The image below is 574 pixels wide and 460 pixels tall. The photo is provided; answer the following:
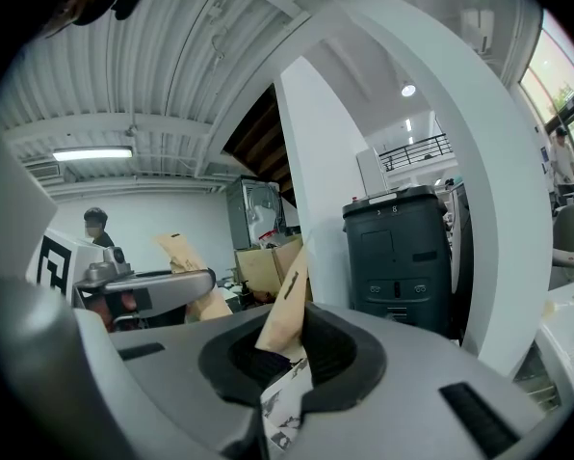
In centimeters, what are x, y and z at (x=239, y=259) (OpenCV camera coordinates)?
(-37.9, 23.6, 111.7)

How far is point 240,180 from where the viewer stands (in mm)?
1581

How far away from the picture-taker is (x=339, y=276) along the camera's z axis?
97.3cm

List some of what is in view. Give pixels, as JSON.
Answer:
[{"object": "person", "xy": [95, 222]}]

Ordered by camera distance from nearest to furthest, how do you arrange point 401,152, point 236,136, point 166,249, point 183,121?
point 166,249 → point 183,121 → point 236,136 → point 401,152

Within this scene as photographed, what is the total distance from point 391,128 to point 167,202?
22.881ft

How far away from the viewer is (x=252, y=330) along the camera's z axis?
0.226ft

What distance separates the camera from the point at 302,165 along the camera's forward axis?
34.90 inches

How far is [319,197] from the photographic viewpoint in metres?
0.95

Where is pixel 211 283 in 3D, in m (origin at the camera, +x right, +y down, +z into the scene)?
(-0.078, 0.054, 0.136)

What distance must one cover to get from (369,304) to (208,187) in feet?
10.84

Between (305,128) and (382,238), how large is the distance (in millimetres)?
981

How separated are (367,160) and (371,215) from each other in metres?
1.50

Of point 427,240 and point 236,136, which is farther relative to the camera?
point 236,136

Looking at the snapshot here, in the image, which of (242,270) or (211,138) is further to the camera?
(211,138)

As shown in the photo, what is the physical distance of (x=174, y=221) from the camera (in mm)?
2502

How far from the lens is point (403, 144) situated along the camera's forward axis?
3.95 meters

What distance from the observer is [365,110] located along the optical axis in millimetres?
3590
